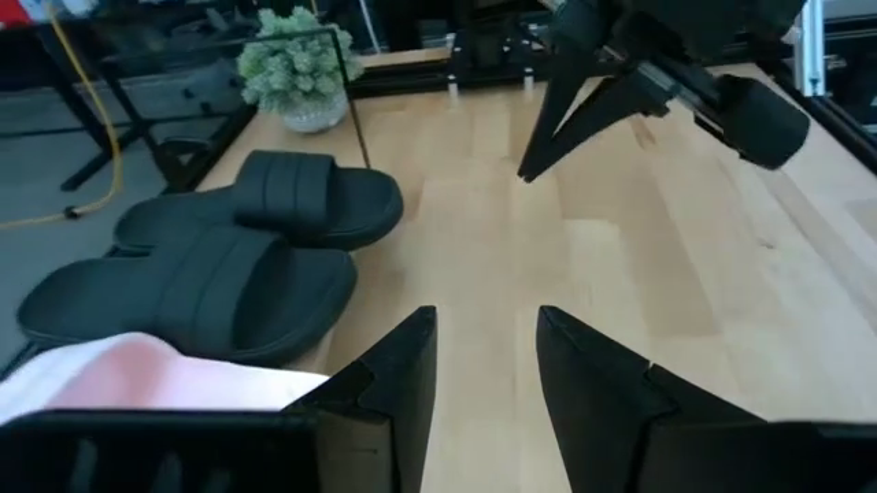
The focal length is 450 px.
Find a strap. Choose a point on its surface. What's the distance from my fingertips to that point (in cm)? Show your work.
Where the fingertips would meet: pixel (483, 329), depth ≈ 11.0 cm
Strap: pixel (281, 185), depth ≈ 33.0 cm
Ahead = object depth - fingertip depth = 33.0 - 11.0 = 22.0 cm
Right of the fingertips ≈ -13.0 cm
Down from the fingertips ≈ -6.8 cm
Straight-line distance = √(ahead² + right² + down²) = √(22.0² + (-13.0)² + (-6.8)²) = 26.4 cm
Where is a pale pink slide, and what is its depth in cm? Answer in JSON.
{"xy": [124, 371], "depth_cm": 24.2}
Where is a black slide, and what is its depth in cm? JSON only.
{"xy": [330, 206], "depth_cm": 34.1}
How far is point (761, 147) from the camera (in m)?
0.21
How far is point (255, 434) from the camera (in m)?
0.03
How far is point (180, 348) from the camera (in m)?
0.27
